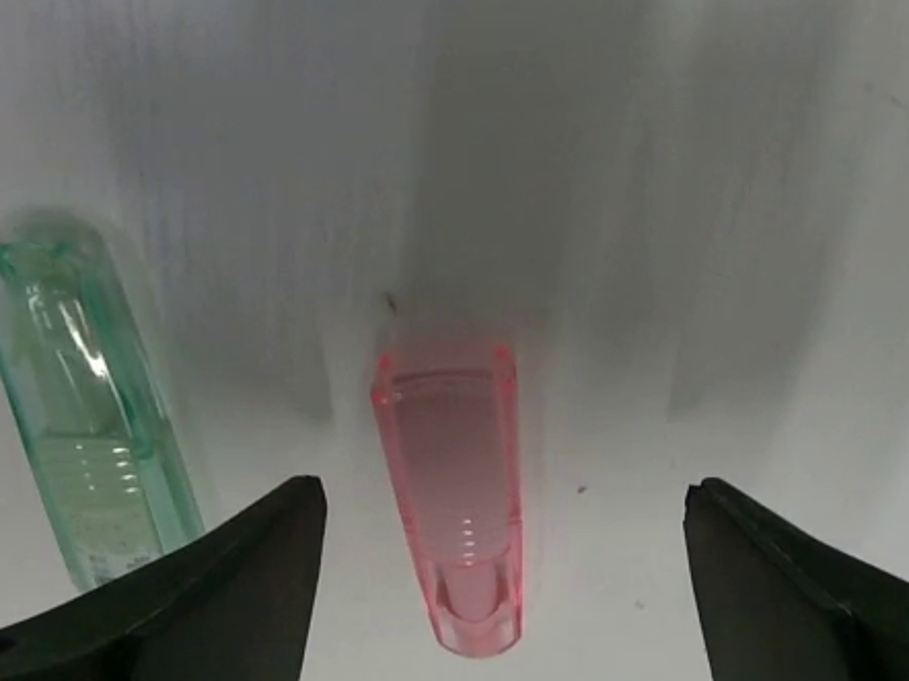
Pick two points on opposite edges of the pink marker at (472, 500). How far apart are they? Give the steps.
Actual span ~ 2.5 cm
Opposite edges: (397, 504), (519, 499)
Apparent span = sqrt((519 - 397)**2 + (504 - 499)**2) = 122 px
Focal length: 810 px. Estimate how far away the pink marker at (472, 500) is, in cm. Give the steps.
Depth = focal length * actual span / apparent span = 810 * 2.5 / 122 = 16.6 cm
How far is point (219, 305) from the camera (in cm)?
14.7
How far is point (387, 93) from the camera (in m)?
0.13
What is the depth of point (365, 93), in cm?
12.6
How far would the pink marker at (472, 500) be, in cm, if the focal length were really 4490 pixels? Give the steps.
Depth = focal length * actual span / apparent span = 4490 * 2.5 / 122 = 92.0 cm
